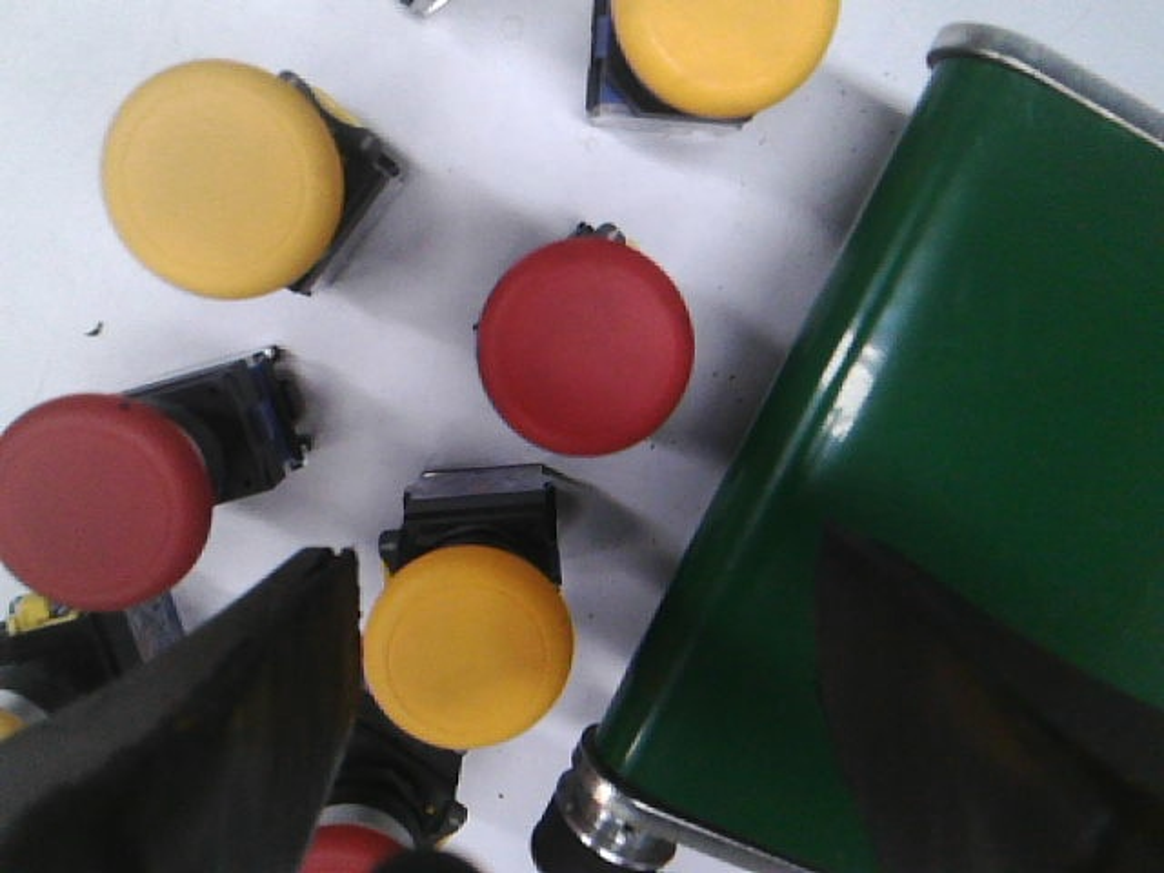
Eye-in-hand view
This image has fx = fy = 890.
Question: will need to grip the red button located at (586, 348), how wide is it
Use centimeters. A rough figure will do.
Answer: 4 cm

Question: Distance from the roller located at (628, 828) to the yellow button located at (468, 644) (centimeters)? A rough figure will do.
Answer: 5 cm

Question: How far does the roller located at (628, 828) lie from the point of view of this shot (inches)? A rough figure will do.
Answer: 7 in

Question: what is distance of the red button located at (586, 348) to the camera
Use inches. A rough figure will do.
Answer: 6 in

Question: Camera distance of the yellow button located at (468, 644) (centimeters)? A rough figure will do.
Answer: 16 cm

